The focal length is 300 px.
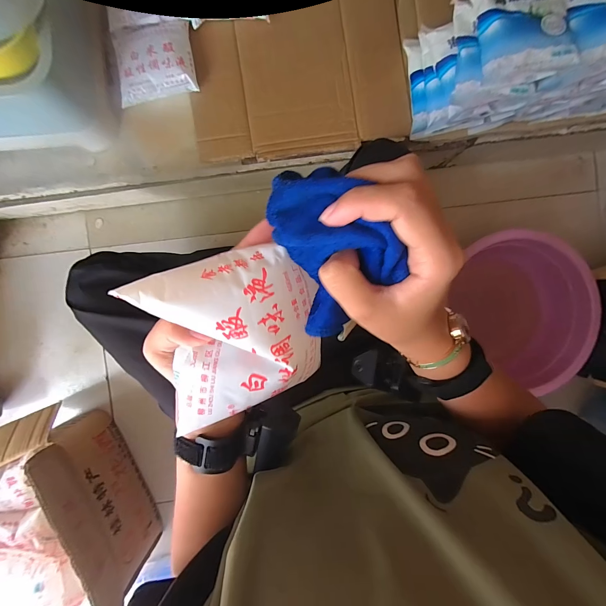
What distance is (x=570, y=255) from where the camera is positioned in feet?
2.043

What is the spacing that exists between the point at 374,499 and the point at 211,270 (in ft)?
0.616

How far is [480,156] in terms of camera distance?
2.284 ft

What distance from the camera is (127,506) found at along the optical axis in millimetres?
618

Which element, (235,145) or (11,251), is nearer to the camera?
(235,145)

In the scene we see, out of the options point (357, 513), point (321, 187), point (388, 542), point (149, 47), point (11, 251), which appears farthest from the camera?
point (11, 251)

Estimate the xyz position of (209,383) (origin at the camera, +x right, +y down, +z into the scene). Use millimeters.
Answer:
(-61, 52, 197)

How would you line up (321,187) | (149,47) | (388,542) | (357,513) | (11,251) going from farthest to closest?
(11,251) > (149,47) > (357,513) > (388,542) > (321,187)

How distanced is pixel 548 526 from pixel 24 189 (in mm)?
786

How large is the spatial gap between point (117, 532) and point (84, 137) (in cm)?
71.9

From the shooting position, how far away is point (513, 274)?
0.707 meters

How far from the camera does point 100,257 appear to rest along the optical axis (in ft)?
1.594

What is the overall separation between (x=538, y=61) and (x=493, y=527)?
1.809 ft

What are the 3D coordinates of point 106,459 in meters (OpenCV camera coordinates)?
(-0.396, 0.315, 0.615)

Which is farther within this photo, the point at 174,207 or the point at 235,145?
the point at 174,207

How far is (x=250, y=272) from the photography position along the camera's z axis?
176 millimetres

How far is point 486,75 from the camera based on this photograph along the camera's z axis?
1.392 ft

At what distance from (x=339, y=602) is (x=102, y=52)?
76.7cm

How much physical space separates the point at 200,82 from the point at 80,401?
2.212 feet

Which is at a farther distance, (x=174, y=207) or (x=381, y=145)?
(x=174, y=207)

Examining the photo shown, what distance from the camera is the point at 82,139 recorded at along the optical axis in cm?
52.8

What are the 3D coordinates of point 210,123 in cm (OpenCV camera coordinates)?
(-16.4, -31.6, 53.7)

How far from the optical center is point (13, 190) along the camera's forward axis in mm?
539
